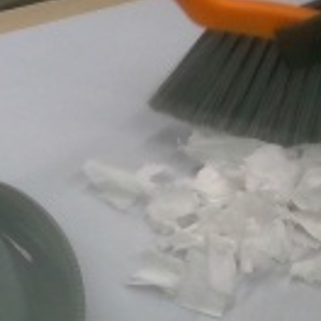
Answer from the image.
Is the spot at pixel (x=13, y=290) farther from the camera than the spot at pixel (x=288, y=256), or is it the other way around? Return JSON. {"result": "spot at pixel (x=288, y=256)"}
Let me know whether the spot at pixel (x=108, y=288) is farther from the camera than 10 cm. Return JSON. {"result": true}
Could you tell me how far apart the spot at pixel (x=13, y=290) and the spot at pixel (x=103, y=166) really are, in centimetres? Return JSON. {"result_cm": 10.1}
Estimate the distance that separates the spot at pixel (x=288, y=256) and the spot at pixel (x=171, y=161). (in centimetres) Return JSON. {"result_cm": 9.0}
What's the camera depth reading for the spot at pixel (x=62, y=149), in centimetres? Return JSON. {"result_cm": 31.3}
